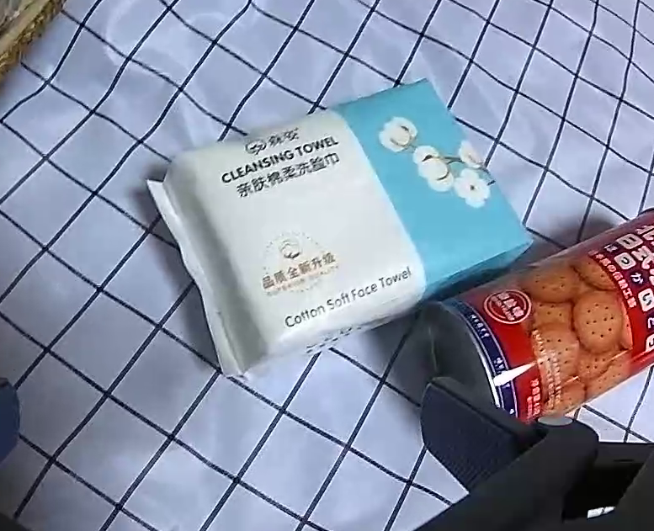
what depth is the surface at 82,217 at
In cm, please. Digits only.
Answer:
29.5
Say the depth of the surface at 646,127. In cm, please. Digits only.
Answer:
37.3
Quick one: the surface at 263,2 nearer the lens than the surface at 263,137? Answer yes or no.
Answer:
no
